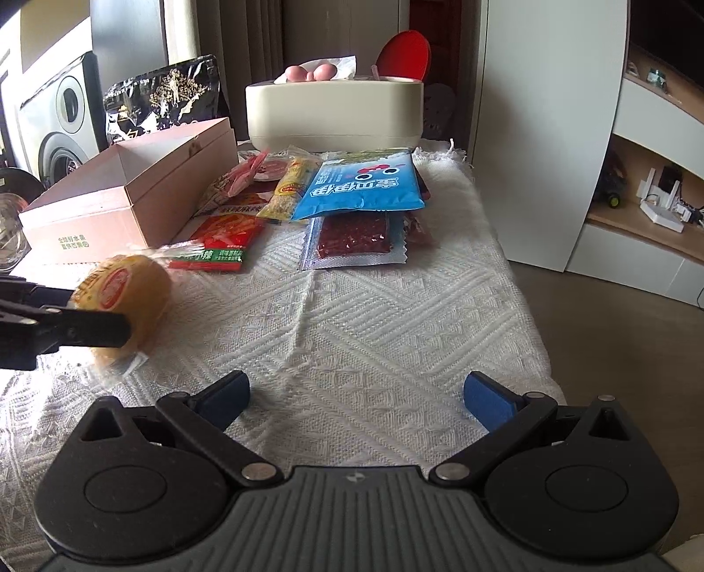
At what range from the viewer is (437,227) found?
0.26 m

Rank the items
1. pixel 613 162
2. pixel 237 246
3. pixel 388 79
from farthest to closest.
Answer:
pixel 613 162 → pixel 388 79 → pixel 237 246

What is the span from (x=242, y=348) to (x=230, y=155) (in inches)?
10.76

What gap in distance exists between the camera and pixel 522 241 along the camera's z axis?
102.8 centimetres

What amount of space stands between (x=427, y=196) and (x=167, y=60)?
551mm

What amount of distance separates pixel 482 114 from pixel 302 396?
0.95m

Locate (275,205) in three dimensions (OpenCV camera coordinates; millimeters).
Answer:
(-63, -72, 248)

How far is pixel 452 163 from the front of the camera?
1.186 ft

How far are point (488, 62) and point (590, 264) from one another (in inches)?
31.27

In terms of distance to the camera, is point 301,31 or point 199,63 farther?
point 301,31

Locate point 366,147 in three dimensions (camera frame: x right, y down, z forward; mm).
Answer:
(14, -192, 390)

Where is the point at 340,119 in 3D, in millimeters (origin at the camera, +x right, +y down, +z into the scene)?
(-18, -220, 367)

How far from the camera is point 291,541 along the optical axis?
0.123ft

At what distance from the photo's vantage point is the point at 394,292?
0.20 m

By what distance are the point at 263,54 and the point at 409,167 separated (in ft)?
1.99

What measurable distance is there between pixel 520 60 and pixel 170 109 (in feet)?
2.83

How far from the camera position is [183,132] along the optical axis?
0.33 meters

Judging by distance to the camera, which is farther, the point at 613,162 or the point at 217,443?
the point at 613,162

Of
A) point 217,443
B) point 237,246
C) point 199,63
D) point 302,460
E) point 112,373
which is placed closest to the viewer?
point 217,443

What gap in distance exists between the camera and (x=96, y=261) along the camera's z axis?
0.761 feet

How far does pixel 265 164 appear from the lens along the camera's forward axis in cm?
33.5

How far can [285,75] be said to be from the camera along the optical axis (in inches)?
14.45

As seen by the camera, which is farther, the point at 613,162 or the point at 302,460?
the point at 613,162
